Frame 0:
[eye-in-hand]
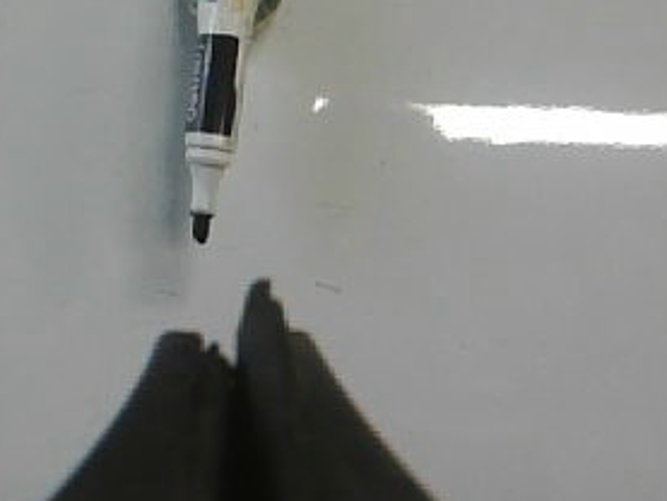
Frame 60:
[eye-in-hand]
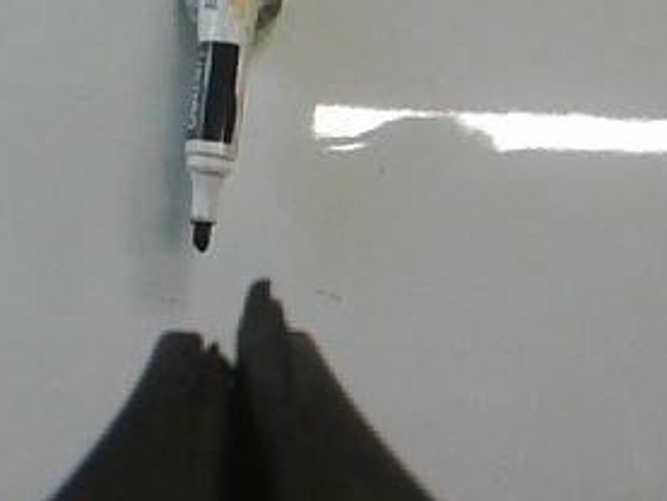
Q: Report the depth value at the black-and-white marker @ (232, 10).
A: 0.328 m
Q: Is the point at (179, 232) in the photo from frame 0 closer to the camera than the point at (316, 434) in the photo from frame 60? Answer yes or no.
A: no
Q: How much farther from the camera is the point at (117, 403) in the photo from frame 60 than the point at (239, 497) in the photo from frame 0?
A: 0.239 m
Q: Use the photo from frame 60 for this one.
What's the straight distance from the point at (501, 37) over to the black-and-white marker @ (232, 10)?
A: 0.086 m
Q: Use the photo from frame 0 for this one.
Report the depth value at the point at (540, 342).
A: 0.364 m
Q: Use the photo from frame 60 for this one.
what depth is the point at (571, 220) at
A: 0.364 m
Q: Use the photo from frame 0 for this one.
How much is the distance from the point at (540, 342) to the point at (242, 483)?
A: 0.258 m
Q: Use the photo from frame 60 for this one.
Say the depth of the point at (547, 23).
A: 0.362 m
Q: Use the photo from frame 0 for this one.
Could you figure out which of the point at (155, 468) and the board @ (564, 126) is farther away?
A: the board @ (564, 126)
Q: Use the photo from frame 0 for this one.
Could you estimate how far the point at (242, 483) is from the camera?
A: 0.116 m
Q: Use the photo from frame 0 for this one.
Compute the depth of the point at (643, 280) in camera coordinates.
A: 0.366 m
